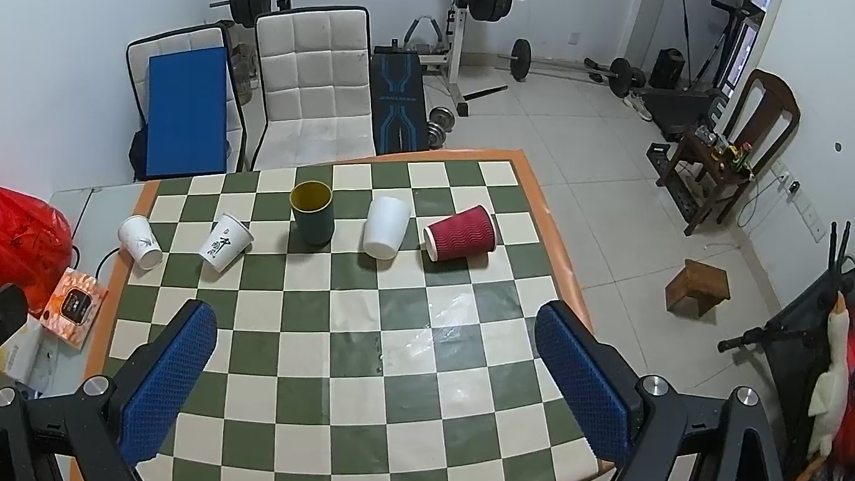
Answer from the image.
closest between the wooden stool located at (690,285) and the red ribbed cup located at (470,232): red ribbed cup
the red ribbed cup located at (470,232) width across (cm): 7.2
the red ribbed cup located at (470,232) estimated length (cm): 11.7
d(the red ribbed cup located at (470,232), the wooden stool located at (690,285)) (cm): 130.7
